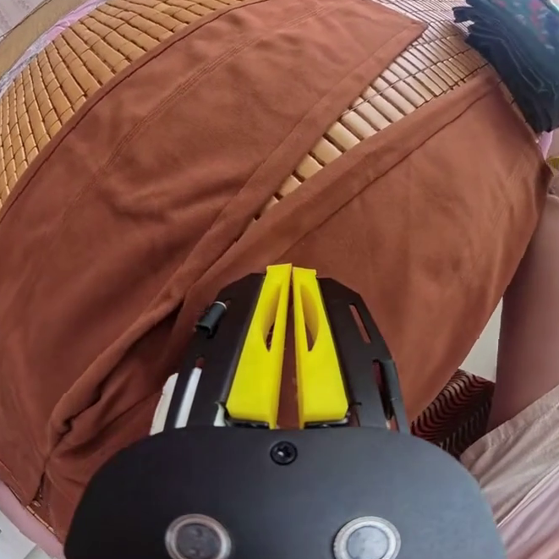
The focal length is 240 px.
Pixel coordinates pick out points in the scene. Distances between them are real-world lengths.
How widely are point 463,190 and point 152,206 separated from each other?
0.899 feet

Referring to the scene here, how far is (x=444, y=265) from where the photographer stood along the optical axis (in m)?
0.17

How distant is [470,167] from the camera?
0.17m

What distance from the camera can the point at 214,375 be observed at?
0.232 ft

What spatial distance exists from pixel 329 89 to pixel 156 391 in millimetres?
295

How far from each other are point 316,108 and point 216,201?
4.73 inches

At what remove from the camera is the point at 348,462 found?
0.04 meters

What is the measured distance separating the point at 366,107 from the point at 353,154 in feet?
0.22

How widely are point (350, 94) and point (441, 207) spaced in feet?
0.45

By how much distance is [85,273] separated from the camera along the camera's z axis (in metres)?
0.16

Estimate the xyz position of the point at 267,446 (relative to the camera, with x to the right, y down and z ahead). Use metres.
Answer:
(-0.003, 0.040, 0.049)

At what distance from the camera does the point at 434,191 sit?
173mm

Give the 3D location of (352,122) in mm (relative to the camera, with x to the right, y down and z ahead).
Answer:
(63, -139, 176)

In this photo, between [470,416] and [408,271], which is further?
[470,416]

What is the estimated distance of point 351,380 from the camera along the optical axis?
0.07 metres

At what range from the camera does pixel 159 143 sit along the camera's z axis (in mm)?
171

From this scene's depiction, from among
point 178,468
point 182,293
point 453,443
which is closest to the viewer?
point 178,468

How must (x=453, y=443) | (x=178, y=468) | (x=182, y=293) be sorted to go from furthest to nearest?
(x=453, y=443)
(x=182, y=293)
(x=178, y=468)

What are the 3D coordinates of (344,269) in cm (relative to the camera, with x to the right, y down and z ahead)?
(4.8, -0.7, 17.0)

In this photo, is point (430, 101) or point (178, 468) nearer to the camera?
point (178, 468)

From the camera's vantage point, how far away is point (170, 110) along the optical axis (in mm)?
173

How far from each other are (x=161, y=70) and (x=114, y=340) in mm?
267

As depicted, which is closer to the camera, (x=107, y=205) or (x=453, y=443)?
(x=107, y=205)
